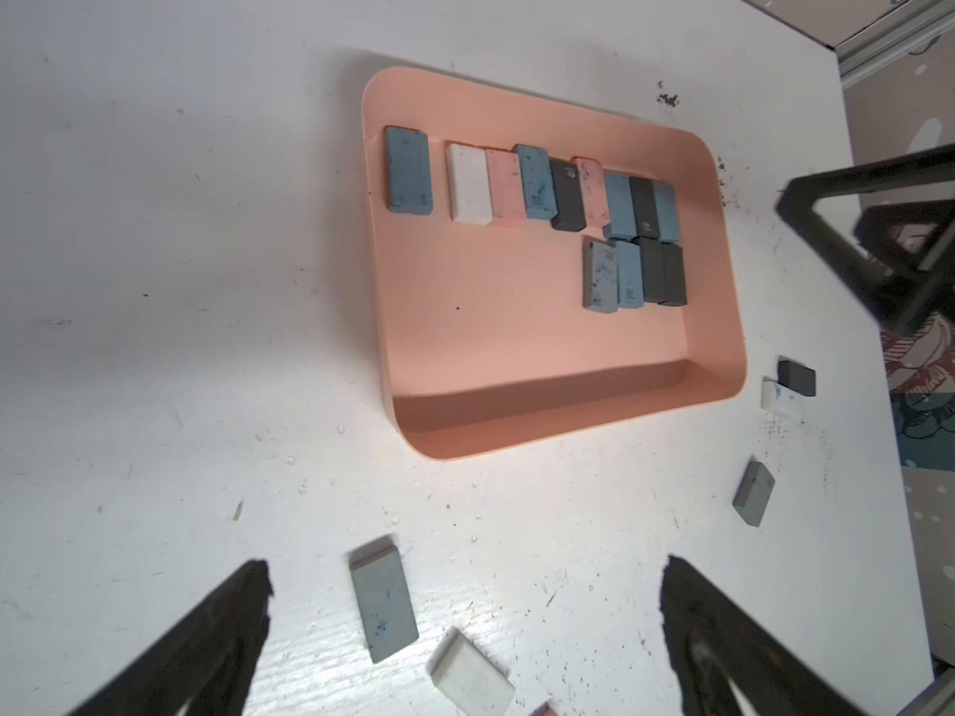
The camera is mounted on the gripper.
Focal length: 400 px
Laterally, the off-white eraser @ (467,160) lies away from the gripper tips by 0.3 cm right.
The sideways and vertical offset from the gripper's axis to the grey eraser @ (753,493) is 24.2 cm right and 16.2 cm down.
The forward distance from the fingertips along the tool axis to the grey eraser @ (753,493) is 18.5 cm.
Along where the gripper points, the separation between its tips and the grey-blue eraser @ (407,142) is 19.6 cm.
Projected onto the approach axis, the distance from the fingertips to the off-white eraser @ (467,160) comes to 20.9 cm.
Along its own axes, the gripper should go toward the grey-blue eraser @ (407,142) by 3.2 cm left and 8.3 cm up.
